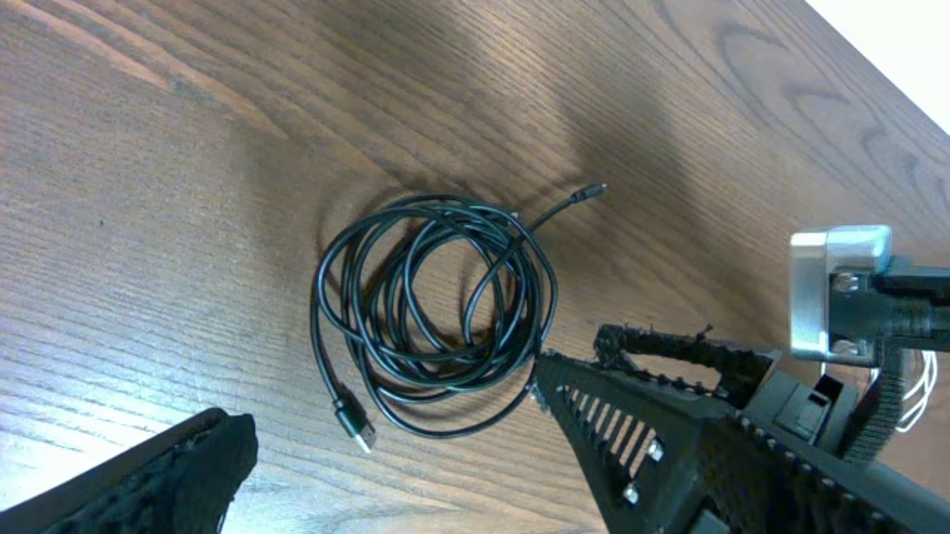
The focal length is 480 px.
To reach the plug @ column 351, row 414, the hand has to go left.
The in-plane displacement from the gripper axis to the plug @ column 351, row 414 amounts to 7.2 centimeters to the left and 12.5 centimeters down.
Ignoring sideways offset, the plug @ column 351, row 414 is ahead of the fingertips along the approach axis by 14.0 centimeters.
